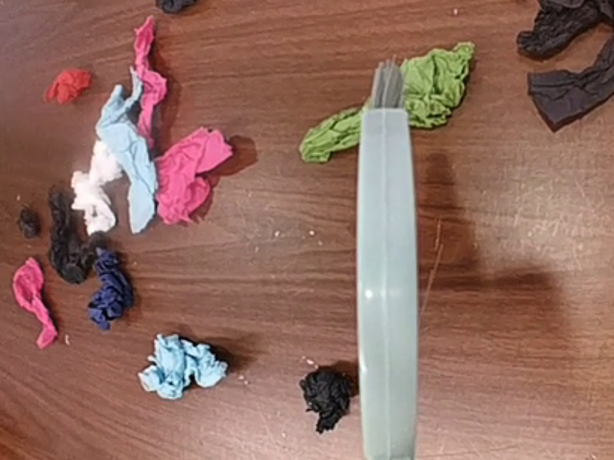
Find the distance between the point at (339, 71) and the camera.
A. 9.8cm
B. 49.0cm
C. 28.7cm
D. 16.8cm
C

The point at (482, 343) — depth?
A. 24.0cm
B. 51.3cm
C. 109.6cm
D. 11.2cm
A

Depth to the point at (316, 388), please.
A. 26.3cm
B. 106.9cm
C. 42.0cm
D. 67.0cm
A

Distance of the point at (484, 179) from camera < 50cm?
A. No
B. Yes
B

